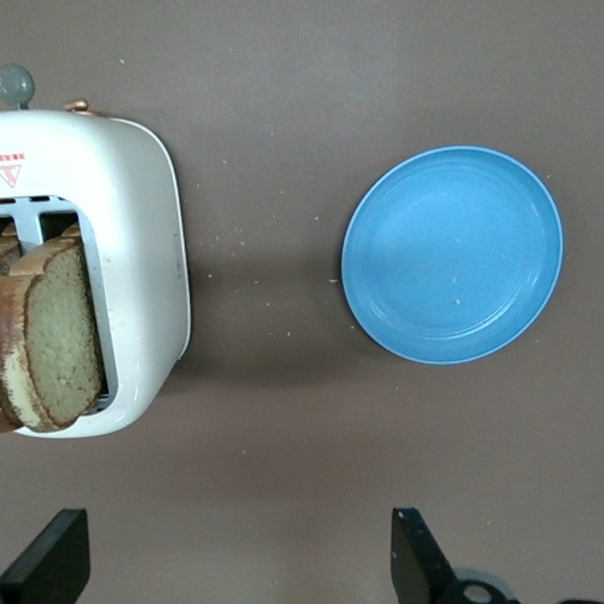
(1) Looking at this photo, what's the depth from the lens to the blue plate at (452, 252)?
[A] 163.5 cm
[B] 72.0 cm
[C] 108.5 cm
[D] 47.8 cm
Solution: [D]
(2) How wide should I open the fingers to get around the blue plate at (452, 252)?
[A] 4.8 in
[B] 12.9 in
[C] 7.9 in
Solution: [C]
